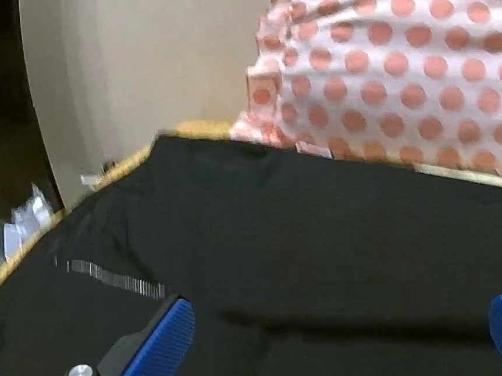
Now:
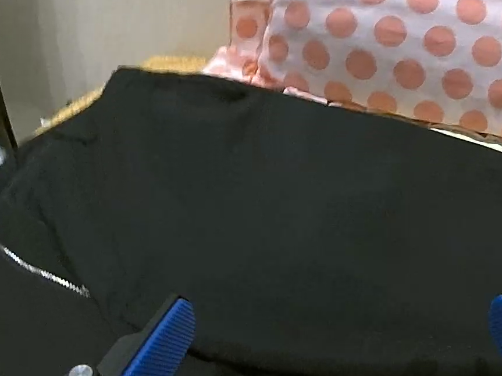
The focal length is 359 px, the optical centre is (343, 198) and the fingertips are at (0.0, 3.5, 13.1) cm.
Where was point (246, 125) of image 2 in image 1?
[269, 176]
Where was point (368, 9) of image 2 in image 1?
[354, 77]
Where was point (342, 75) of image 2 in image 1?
[340, 130]
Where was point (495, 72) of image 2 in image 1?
[461, 114]
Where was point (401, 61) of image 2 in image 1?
[384, 116]
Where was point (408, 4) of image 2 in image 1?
[385, 70]
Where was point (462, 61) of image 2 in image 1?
[432, 109]
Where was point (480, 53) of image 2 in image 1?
[446, 101]
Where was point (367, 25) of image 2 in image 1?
[355, 90]
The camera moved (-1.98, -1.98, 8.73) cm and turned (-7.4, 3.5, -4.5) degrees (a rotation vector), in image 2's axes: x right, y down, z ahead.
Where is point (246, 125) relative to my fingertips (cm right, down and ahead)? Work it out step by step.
In image 1: (269, 176)
Lens distortion: small
Corrected for the turn = (269, 176) rotated by (7.4, -3.5, 4.5) degrees = (248, 121)
Parallax in y = 121 - 125 = -4 px, too small to triangulate
Depth by eye ≈ 27.0 cm
Right of the camera ≈ -7.6 cm
Down from the camera ≈ -5.8 cm
Offset = (right, down, depth) - fingertips = (-7.6, -5.8, 27.0) - (0.0, 3.5, 13.1) = (-7.6, -9.3, 13.9) cm
Would closing now pinch that exact spot? no
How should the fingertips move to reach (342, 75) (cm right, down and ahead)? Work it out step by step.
In image 1: (340, 130)
Lens distortion: small
Corrected for the turn = (340, 130) rotated by (7.4, -3.5, 4.5) degrees = (325, 79)
Parallax in x = 325 - 342 = -17 px
Pixels from centre = 325 - 343 = -18 px
Depth = (focal length · move right - pixels from centre · move ahead) / parallax = (359 · (-1.98) - (-18) · 8.73) / (-17) = (-710.82 - (-157.14)) / (-17) = -553.68 / (-17) = 32.6 cm
Right of the camera ≈ -0.1 cm
Down from the camera ≈ -11.7 cm
Offset = (right, down, depth) - fingertips = (-0.1, -11.7, 32.6) - (0.0, 3.5, 13.1) = (-0.1, -15.2, 19.5) cm
Would closing now pinch that exact spot? no
